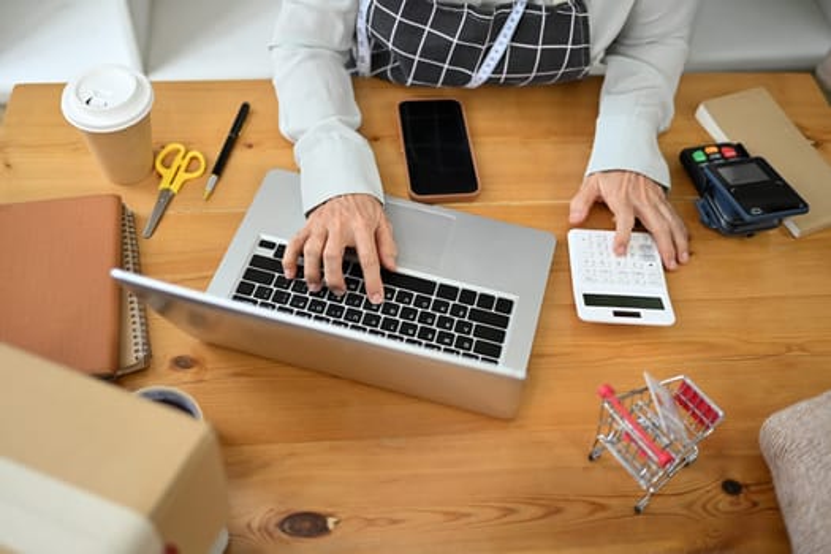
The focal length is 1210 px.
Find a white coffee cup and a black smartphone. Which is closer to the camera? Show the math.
White coffee cup: at (113, 119), depth: about 116.5 cm
Black smartphone: at (437, 151), depth: about 129.7 cm
Depths: 116.5 < 129.7
Closer to the camera: white coffee cup
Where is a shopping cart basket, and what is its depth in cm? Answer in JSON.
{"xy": [654, 429], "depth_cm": 107.4}
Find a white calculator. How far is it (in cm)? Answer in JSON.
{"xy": [618, 279], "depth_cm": 120.8}
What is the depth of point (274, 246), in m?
1.201
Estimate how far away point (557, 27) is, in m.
1.326
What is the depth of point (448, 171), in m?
1.281
